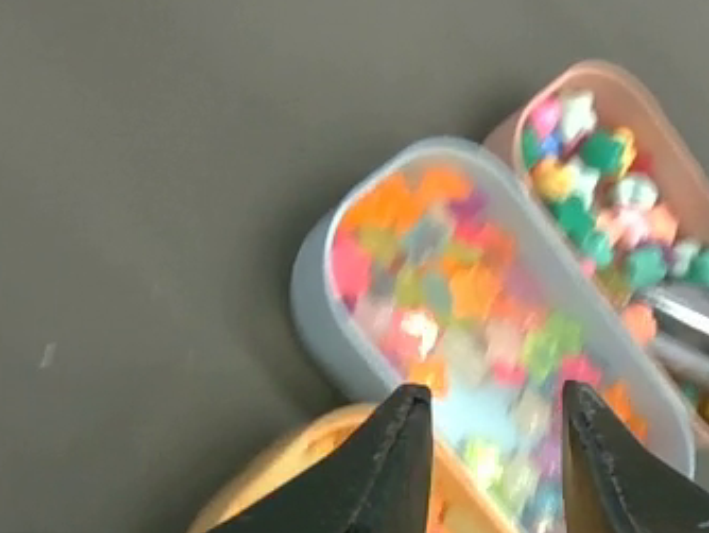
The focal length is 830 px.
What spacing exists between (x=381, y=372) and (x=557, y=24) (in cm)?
23.4

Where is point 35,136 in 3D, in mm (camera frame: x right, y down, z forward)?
(-108, -44, 305)

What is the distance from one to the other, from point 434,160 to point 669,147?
6.04 inches

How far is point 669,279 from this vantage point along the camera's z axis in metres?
0.385

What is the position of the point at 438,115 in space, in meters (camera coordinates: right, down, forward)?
(0.039, -0.069, 0.383)

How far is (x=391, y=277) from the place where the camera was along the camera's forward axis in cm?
32.2

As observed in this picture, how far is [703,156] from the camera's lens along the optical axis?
461 mm

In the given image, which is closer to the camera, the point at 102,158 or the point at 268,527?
the point at 268,527

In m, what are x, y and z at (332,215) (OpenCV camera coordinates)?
(-0.007, -0.018, 0.302)

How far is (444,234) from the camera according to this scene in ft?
1.114

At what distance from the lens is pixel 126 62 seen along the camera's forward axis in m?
0.327

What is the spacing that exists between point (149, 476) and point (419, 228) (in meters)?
0.135

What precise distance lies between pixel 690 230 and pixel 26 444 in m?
0.320

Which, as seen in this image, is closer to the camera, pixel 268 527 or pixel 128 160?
pixel 268 527

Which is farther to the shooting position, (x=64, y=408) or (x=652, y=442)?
(x=652, y=442)

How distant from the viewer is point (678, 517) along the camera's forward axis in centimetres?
8.1

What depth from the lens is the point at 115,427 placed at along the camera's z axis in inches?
11.40

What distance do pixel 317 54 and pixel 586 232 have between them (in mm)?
142

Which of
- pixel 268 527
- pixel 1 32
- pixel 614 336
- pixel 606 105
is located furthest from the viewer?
pixel 606 105

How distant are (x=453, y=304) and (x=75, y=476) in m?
0.150

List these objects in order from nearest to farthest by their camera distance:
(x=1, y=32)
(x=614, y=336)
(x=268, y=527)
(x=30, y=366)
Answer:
(x=268, y=527)
(x=30, y=366)
(x=1, y=32)
(x=614, y=336)

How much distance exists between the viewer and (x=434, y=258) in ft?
1.101

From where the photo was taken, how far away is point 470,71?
399mm
